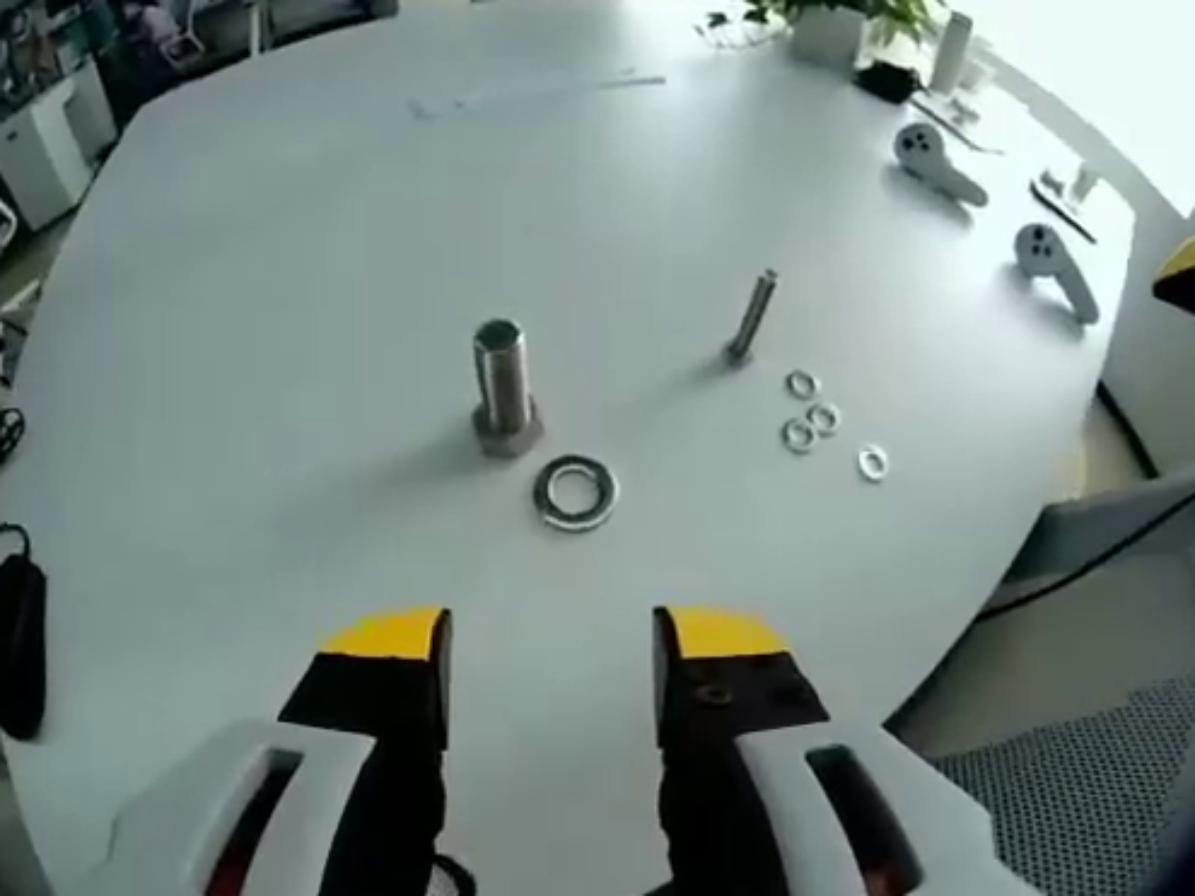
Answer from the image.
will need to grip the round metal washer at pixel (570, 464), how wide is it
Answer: 1.4 inches.
